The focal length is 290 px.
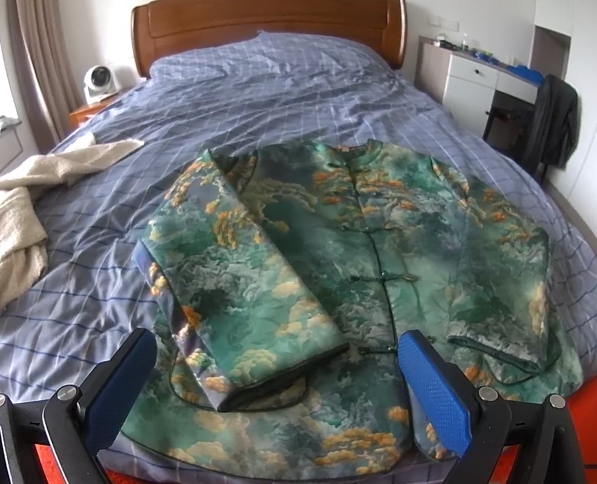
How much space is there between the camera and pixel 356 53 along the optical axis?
132.8 cm

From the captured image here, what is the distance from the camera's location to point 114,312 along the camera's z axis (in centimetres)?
30.4

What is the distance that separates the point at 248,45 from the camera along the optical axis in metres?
1.328

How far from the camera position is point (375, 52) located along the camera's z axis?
1.469 m

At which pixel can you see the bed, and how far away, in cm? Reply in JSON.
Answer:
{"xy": [260, 99], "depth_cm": 92.2}

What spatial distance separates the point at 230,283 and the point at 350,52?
153.0 cm

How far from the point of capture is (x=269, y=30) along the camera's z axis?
142.9 centimetres

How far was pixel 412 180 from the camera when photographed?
507mm

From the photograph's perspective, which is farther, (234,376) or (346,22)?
(346,22)

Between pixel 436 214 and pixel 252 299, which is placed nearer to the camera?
pixel 252 299

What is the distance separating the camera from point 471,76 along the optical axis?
4.445 ft

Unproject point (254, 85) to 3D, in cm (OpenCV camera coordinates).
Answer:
(-17.8, -66.9, 109.6)

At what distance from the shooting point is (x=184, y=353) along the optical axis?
0.801 feet

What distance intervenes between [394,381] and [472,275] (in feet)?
0.561

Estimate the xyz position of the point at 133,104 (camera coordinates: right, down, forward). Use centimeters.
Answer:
(-68.4, -59.2, 97.9)

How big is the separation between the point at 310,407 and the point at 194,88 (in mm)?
1267

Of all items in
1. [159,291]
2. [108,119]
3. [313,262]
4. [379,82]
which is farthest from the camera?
[379,82]

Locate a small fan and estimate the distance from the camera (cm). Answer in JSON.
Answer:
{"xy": [98, 80], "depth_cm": 144.8}
